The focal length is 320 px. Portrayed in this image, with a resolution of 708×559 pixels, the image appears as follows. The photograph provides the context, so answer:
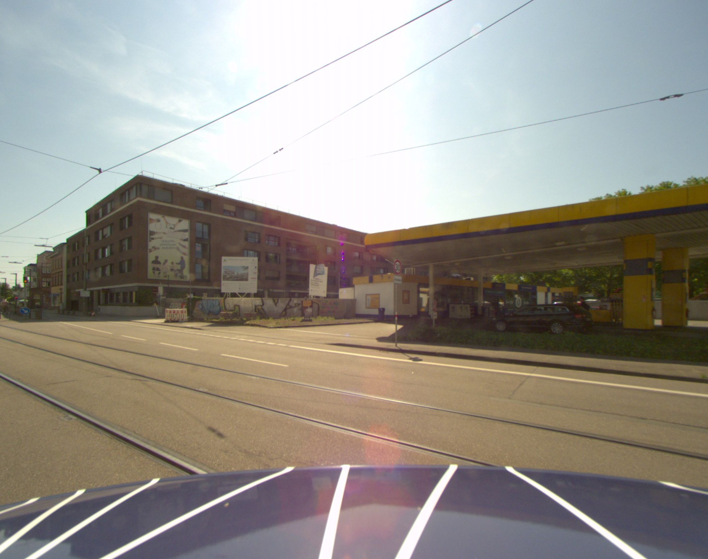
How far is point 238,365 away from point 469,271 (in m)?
27.3

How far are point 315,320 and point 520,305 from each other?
24082mm

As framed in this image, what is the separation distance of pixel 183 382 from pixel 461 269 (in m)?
27.2

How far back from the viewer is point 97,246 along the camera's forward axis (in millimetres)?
49966

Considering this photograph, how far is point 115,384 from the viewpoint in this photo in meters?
6.20

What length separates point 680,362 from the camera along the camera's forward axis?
9.15 metres

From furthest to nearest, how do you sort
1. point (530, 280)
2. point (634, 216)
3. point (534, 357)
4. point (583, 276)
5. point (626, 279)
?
point (583, 276)
point (530, 280)
point (626, 279)
point (634, 216)
point (534, 357)

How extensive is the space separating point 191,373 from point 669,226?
18.4 m

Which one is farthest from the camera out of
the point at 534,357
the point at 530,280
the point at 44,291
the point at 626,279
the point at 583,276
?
the point at 44,291

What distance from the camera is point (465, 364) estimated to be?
9.13 m

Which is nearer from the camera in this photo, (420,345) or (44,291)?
(420,345)

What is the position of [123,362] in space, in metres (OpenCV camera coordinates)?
(-6.44, 2.33, 8.52)

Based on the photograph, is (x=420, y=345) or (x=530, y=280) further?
(x=530, y=280)

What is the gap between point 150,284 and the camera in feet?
129

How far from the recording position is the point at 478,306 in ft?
99.4

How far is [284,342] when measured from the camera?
14707 millimetres

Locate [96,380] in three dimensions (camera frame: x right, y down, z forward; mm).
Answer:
(-5563, 2174, 6526)

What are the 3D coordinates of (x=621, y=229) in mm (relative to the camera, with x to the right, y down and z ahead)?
(11442, -2089, 14188)

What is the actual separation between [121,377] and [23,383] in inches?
67.4

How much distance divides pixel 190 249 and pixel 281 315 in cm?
2345

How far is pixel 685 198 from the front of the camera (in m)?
11.4

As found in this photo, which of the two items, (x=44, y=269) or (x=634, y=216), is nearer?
(x=634, y=216)

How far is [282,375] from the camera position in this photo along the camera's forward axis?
7353mm
